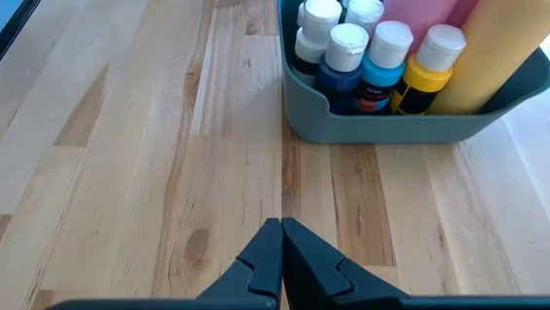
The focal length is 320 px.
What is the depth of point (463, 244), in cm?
24.7
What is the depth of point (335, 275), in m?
0.066
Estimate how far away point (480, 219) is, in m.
0.258
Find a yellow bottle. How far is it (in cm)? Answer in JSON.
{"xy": [508, 25], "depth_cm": 18.6}
